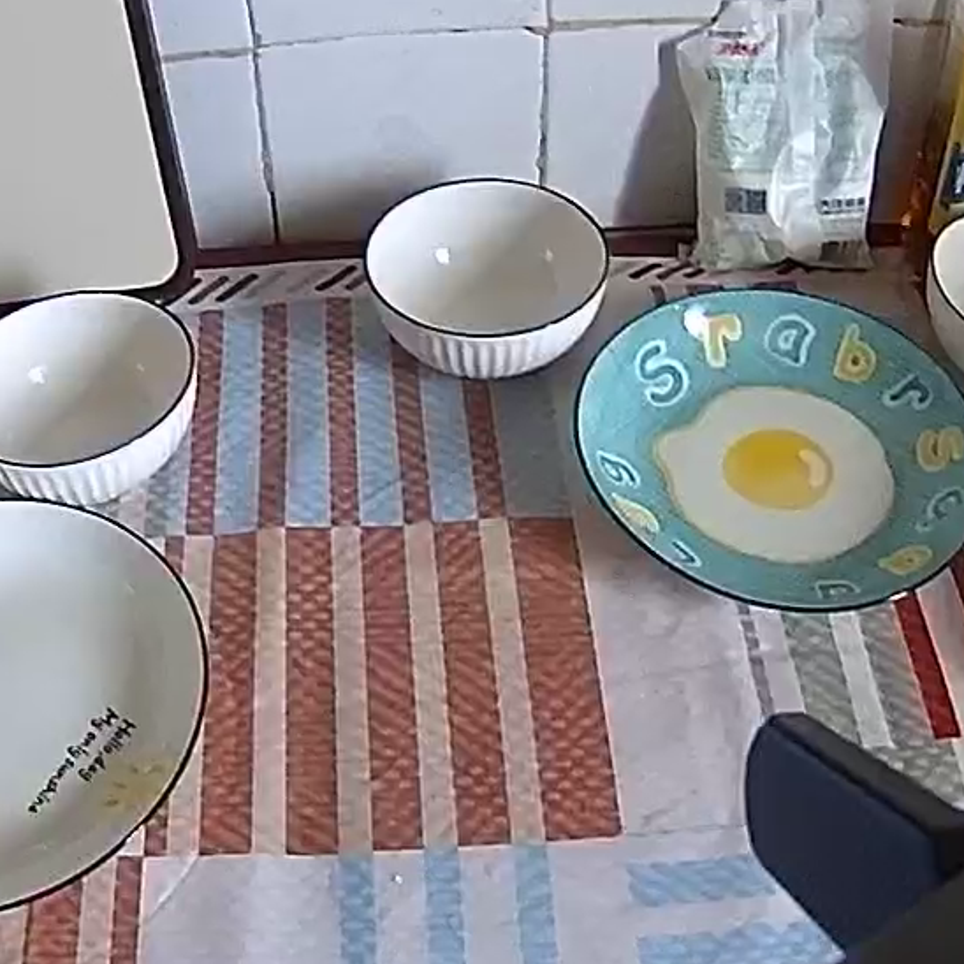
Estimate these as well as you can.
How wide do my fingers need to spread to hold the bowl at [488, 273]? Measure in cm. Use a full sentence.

The true width of the bowl at [488, 273] is 11.7cm.

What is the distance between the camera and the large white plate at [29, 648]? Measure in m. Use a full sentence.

Seen from the camera, the large white plate at [29, 648] lies at a depth of 0.567m.

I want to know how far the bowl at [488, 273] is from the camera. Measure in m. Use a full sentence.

The camera sees the bowl at [488, 273] at a depth of 0.669m.

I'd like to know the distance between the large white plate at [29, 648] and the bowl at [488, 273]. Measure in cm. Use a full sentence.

The actual distance between the large white plate at [29, 648] and the bowl at [488, 273] is close to 29.7cm.

